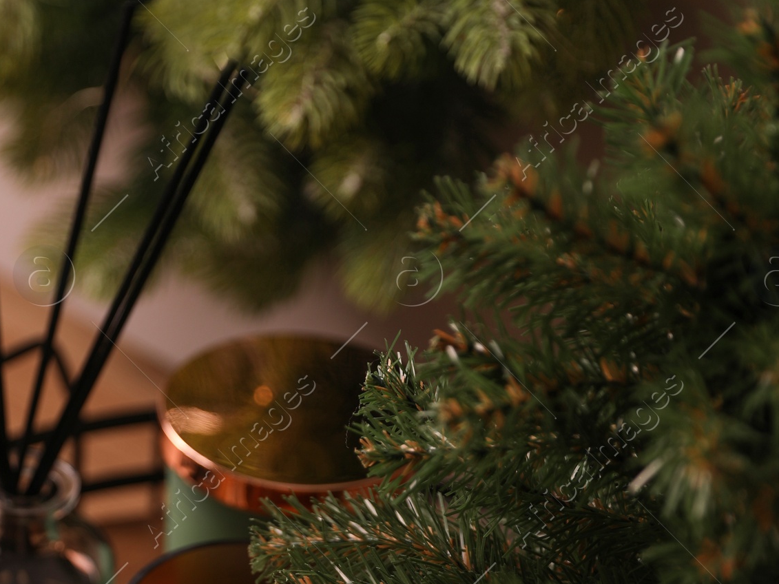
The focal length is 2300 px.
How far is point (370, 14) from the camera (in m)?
0.78
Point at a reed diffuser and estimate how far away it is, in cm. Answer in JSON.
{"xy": [24, 473], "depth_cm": 85.4}
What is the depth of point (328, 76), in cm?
78.5
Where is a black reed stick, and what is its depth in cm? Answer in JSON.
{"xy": [77, 226], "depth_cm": 79.0}
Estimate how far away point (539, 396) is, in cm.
59.3
